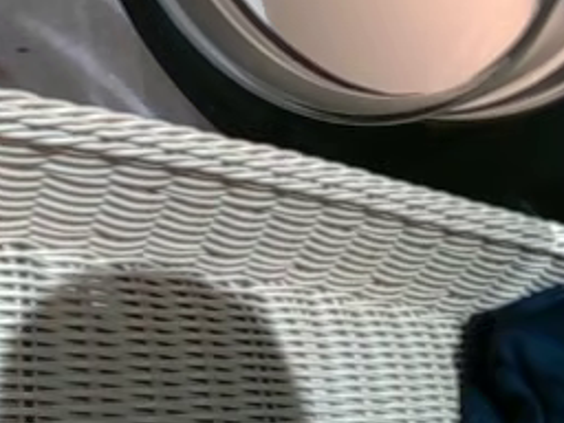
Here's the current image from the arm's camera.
Where along the depth axis is the point at (x=82, y=300), counting from the camera? A rough figure will do.
approximately 32 centimetres
How far does the point at (x=446, y=311) sit from the point at (x=499, y=342)? A rough figure will do.
approximately 4 centimetres
How far is the point at (x=499, y=342) from me, looking through this camera? A rough figure will do.
approximately 41 centimetres
How far is the point at (x=360, y=406) to the point at (x=382, y=331)? A rough figure will do.
approximately 4 centimetres
Measure how far the point at (x=82, y=300) and the point at (x=534, y=45) are from each other. A rough figure will do.
approximately 23 centimetres
depth from camera for the point at (x=446, y=311)
A rough figure will do.
approximately 45 centimetres
From where this photo was taken, how far away is the point at (x=382, y=331)? A rough figure will do.
approximately 41 centimetres
What's the range from the camera to the point at (x=532, y=298)? A rough figure will do.
approximately 43 centimetres
